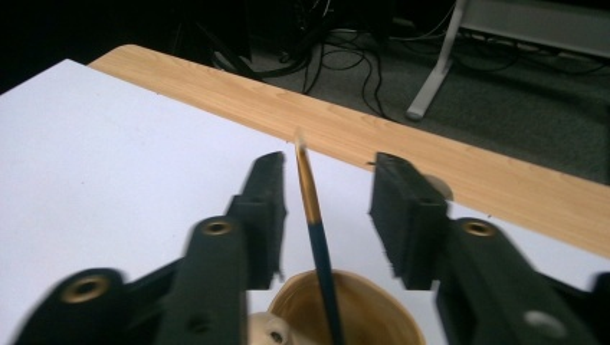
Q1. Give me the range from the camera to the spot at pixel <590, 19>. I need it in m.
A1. Looks like 1.099 m.

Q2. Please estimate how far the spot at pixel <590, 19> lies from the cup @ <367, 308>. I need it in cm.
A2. It's about 148.2 cm.

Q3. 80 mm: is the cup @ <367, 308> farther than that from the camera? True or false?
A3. True.

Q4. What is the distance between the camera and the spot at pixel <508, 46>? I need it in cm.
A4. 164.7 cm from the camera.

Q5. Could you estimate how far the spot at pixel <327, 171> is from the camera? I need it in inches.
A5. Its depth is about 12.0 in.

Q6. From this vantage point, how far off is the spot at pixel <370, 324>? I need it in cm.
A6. It's 16.8 cm away.

